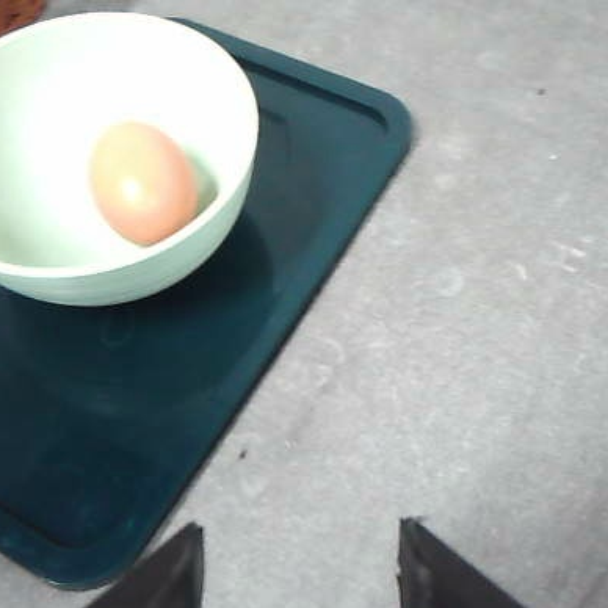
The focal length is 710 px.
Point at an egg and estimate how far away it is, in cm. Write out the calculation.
Position in the image: (144, 188)
Edge pixels: (95, 203), (185, 158)
Span in pixels = √((185 - 95)² + (203 - 158)²) = 101 px
Physical span ≈ 4.1 cm
Depth = focal length · physical span / span in pixels = 710 · 4.1 / 101 = 28.8 cm
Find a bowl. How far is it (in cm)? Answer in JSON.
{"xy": [0, 137], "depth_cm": 29.9}
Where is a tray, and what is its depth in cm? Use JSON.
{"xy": [54, 427], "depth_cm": 27.6}
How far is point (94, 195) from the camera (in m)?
0.288
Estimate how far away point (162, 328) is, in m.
0.296
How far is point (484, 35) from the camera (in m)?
0.379
